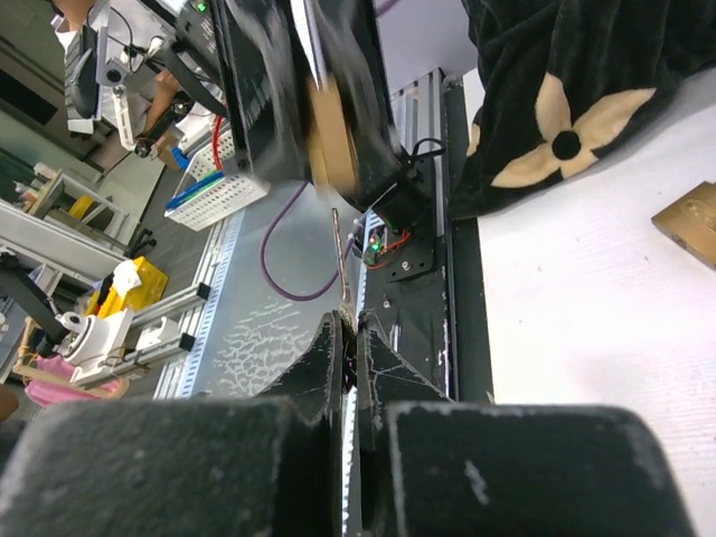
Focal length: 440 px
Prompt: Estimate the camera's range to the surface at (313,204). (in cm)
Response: 76.6 cm

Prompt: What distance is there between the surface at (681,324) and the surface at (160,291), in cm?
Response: 315.4 cm

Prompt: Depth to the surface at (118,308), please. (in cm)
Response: 288.4 cm

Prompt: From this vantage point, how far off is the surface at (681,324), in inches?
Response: 13.1 in

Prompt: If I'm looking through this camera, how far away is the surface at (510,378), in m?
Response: 0.397 m

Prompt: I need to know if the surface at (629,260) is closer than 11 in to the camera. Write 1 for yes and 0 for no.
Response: 0

